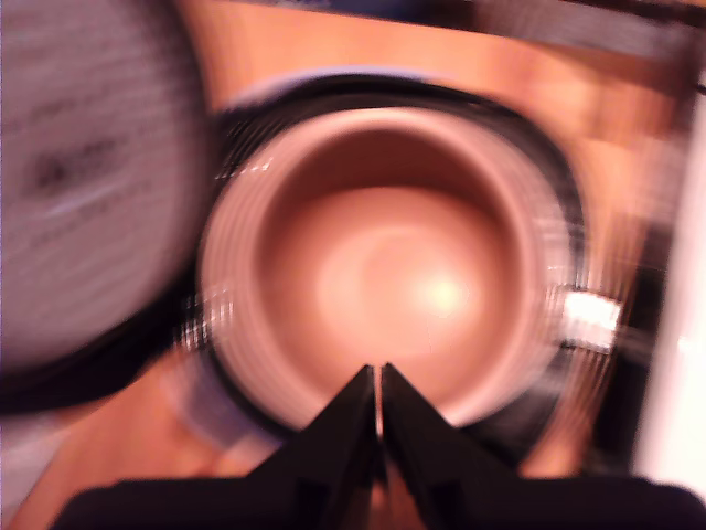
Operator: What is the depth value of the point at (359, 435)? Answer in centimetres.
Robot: About 9.7 cm.
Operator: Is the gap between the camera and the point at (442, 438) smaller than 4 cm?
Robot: No.
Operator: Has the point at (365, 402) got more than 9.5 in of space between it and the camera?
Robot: No.
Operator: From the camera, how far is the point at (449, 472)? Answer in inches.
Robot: About 3.1 in.
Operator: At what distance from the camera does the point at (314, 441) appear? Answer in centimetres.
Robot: About 9.1 cm.
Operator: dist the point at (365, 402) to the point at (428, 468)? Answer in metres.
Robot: About 0.028 m.
